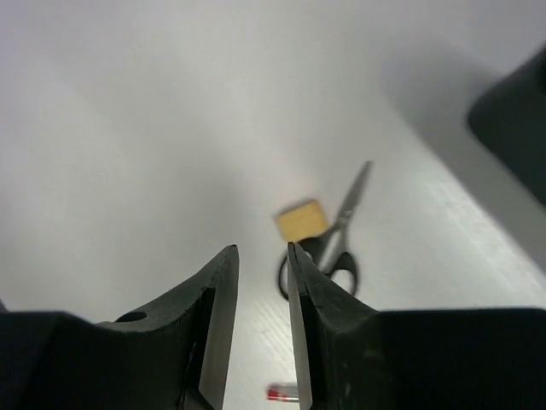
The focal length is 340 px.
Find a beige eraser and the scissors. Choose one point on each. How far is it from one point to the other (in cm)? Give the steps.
Beige eraser: at (302, 221), depth ≈ 25.1 cm
Scissors: at (339, 260), depth ≈ 25.0 cm
Offset across the image ≈ 4.0 cm
Depth offset = 25.1 - 25.0 = 0.1 cm
Distance = sqrt(offset across the image^2 + depth offset^2) = sqrt(4.0^2 + 0.1^2) = 4.0 cm
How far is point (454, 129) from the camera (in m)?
0.23
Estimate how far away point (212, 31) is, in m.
0.26
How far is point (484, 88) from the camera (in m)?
0.23
